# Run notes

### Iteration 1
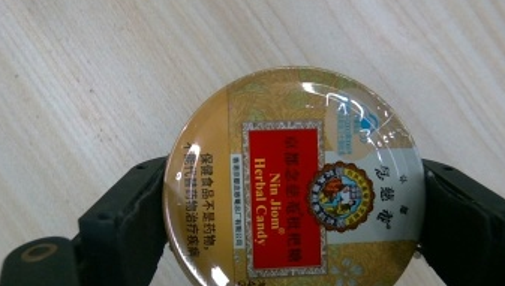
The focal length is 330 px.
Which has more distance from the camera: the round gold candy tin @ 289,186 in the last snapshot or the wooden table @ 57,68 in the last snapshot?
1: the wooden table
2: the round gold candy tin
1

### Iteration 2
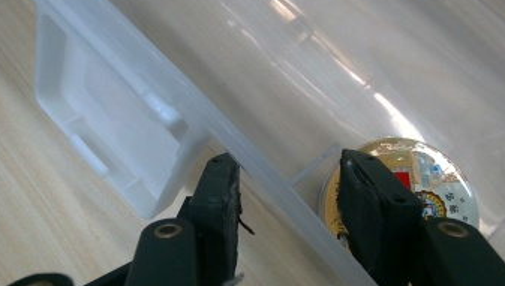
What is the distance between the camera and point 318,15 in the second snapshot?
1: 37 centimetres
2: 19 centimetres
2
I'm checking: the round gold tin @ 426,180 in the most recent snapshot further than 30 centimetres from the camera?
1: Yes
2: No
2
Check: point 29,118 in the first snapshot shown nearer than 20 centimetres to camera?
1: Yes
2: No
1
